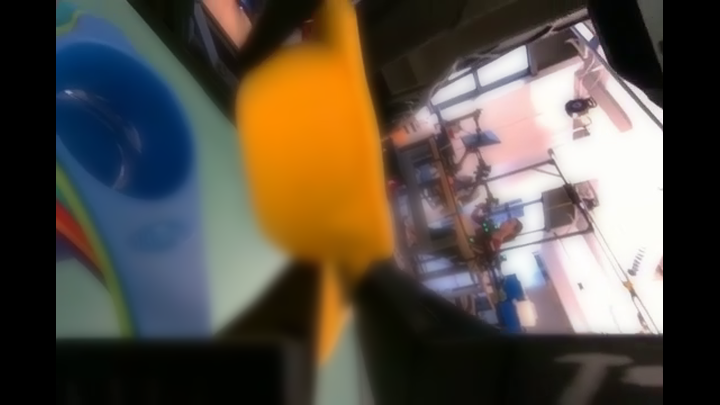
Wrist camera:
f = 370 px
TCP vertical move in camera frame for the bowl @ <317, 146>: up
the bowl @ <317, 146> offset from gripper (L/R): left 0.9 centimeters
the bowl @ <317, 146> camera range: 6.9 centimeters
